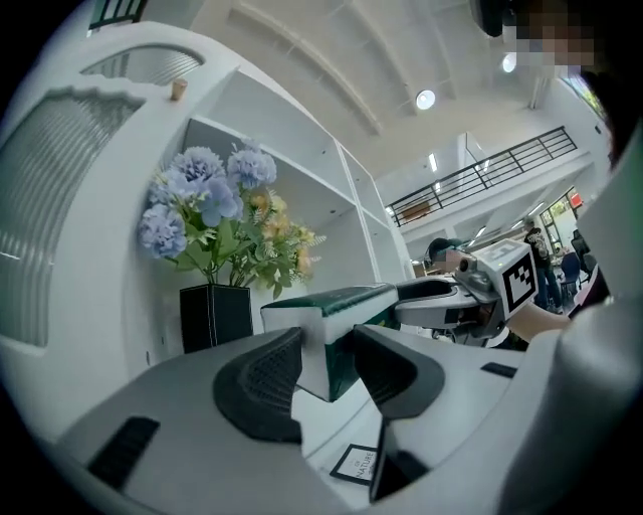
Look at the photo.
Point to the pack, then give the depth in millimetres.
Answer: (337, 302), 99 millimeters
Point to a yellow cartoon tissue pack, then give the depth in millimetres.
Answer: no yellow cartoon tissue pack visible
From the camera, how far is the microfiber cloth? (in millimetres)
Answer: no microfiber cloth visible
